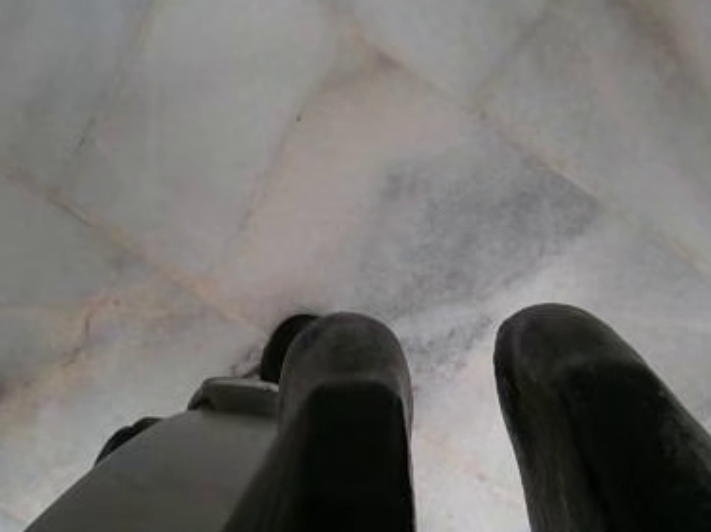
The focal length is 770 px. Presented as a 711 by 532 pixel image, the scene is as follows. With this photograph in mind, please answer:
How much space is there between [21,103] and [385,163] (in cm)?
29.9

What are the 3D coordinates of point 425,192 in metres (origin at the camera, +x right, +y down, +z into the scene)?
(0.058, -0.060, 0.635)

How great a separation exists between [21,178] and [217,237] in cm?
16.5

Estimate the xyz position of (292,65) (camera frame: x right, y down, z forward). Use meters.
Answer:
(-0.051, -0.163, 0.631)

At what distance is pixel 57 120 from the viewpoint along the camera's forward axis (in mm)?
625

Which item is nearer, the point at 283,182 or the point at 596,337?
the point at 596,337

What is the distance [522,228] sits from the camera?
2.095ft

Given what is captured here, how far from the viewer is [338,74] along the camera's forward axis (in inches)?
24.89

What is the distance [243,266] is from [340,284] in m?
0.08

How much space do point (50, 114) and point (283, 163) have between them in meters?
0.19

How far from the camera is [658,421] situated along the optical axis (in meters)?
0.07

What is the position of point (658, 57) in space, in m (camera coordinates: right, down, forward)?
(0.252, -0.173, 0.643)

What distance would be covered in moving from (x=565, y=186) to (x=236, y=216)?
27.5cm

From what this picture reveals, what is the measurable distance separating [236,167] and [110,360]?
190mm

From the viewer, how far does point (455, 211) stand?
63.6 cm

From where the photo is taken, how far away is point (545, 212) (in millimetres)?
639

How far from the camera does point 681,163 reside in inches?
25.37

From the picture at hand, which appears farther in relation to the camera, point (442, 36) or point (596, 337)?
point (442, 36)

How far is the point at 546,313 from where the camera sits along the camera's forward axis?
0.314 feet

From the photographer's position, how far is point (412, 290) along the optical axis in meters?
0.64
